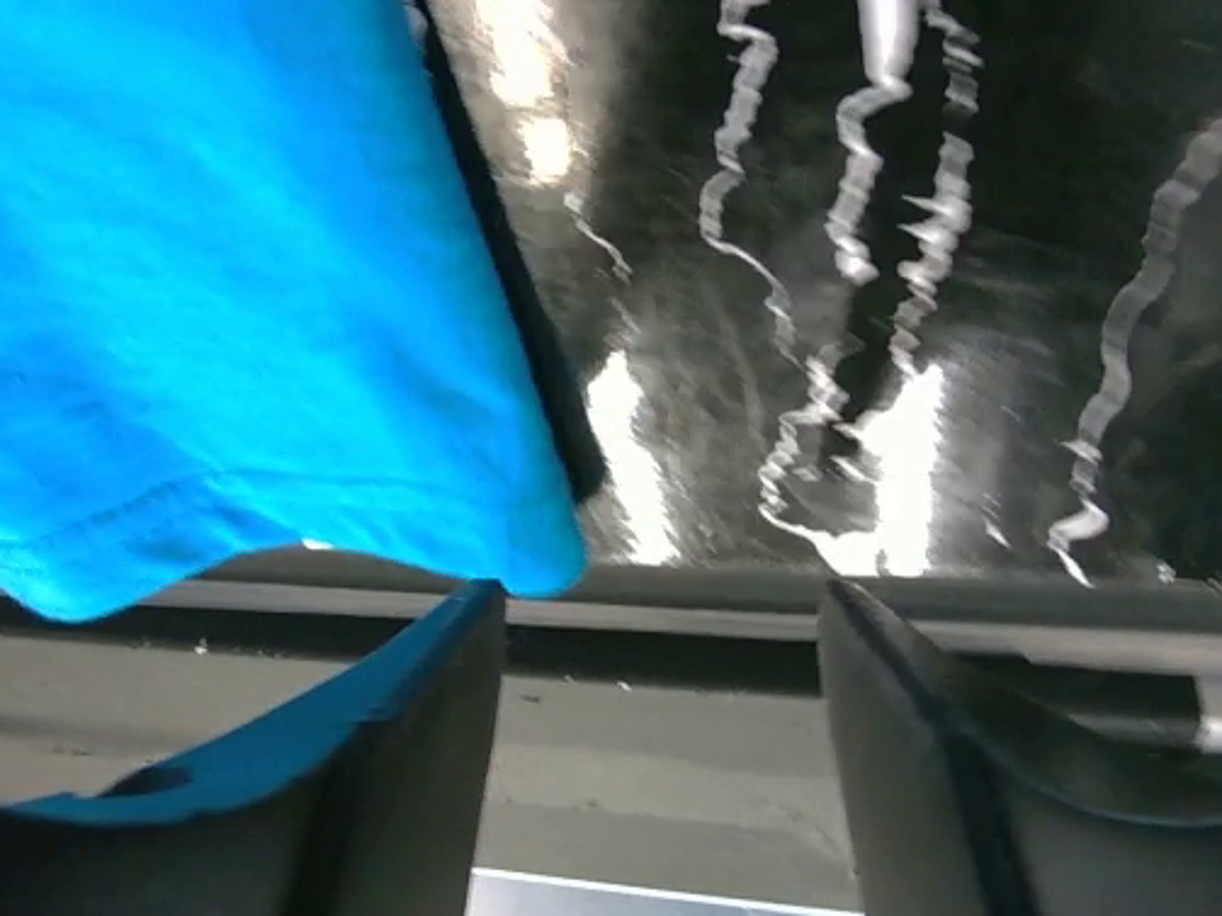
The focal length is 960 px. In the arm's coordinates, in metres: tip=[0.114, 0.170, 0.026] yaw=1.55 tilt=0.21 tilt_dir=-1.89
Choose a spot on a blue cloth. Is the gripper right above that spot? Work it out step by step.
Blue cloth: pixel (200, 326)
Going straight down, the gripper lands at: (683, 510)
Offset right in the image ~ -0.070 m
Offset up in the image ~ 0.038 m
Image right, in the arm's axes = (cos(yaw), sin(yaw)) = (cos(1.55), sin(1.55)) = (0.021, 1.000)
Image up, in the arm's axes = (-sin(yaw), cos(yaw)) = (-1.000, 0.021)
Move = offset right * image right + offset up * image up = -0.070 * (0.021, 1.000) + 0.038 * (-1.000, 0.021) = (-0.039, -0.069) m
Target = tip + move = (0.114, 0.170) + (-0.039, -0.069) = (0.075, 0.101) m
Distance to move = sqrt((-0.039)**2 + (-0.069)**2) = 0.079 m
Lined up (within 0.02 m)? 0.079 >= 0.02, so no
